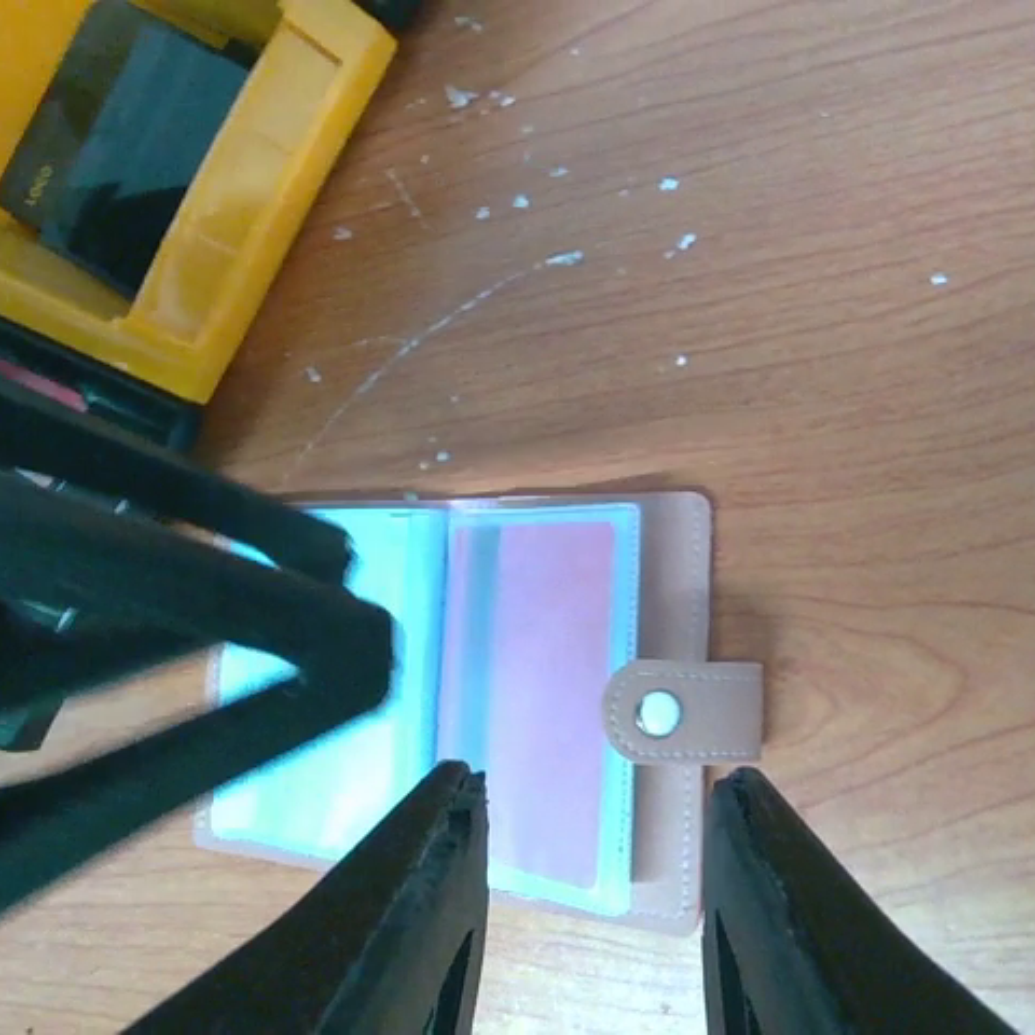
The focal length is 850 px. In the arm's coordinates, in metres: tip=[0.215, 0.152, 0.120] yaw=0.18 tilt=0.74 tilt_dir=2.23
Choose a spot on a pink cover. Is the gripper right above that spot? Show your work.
Pink cover: pixel (518, 691)
Spot straight below the gripper: (792, 721)
Offset right in the image ~ -0.066 m
Offset up in the image ~ 0.006 m
Image right, in the arm's axes = (cos(yaw), sin(yaw)) = (cos(0.18), sin(0.18)) = (0.984, 0.179)
Image up, in the arm's axes = (-sin(yaw), cos(yaw)) = (-0.179, 0.984)
Move = offset right * image right + offset up * image up = -0.066 * (0.984, 0.179) + 0.006 * (-0.179, 0.984) = (-0.066, -0.006) m
New position = tip + move = (0.215, 0.152) + (-0.066, -0.006) = (0.149, 0.146) m
Distance to move = sqrt((-0.066)**2 + (-0.006)**2) = 0.066 m
Lined up (within 0.02 m)? 0.066 >= 0.02, so no
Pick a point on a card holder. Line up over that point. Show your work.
Card holder: pixel (557, 624)
Spot straight below the gripper: (792, 721)
Offset right in the image ~ -0.055 m
Offset up in the image ~ 0.023 m
Image right, in the arm's axes = (cos(yaw), sin(yaw)) = (cos(0.18), sin(0.18)) = (0.984, 0.179)
Image up, in the arm's axes = (-sin(yaw), cos(yaw)) = (-0.179, 0.984)
Move = offset right * image right + offset up * image up = -0.055 * (0.984, 0.179) + 0.023 * (-0.179, 0.984) = (-0.058, 0.013) m
New position = tip + move = (0.215, 0.152) + (-0.058, 0.013) = (0.157, 0.165) m
Distance to move = sqrt((-0.058)**2 + 0.013**2) = 0.059 m
Already lined up (within 0.02 m)? 0.059 >= 0.02, so no
